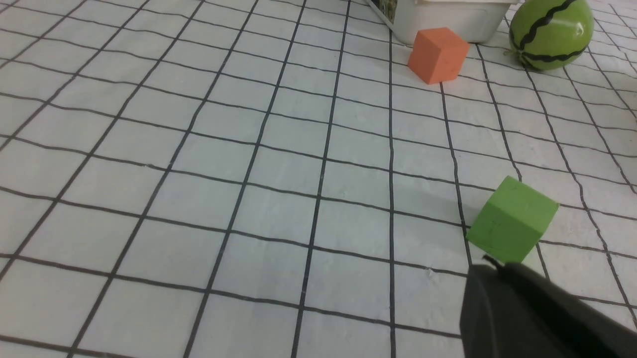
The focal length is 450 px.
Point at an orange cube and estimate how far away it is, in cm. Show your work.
Location: (438, 55)
Endpoints: (425, 83), (448, 28)
Apparent size = sqrt((448 - 425)**2 + (83 - 28)**2) = 60 px
Physical size ~ 5.2 cm
Depth = focal length * physical size / apparent size = 450 * 5.2 / 60 = 39.0 cm
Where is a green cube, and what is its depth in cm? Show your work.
Location: (512, 219)
Endpoints: (490, 255), (534, 189)
Apparent size = sqrt((534 - 490)**2 + (255 - 189)**2) = 79 px
Physical size ~ 4.7 cm
Depth = focal length * physical size / apparent size = 450 * 4.7 / 79 = 26.8 cm
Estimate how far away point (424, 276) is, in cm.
25.4
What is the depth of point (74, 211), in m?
0.243
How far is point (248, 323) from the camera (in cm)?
21.6
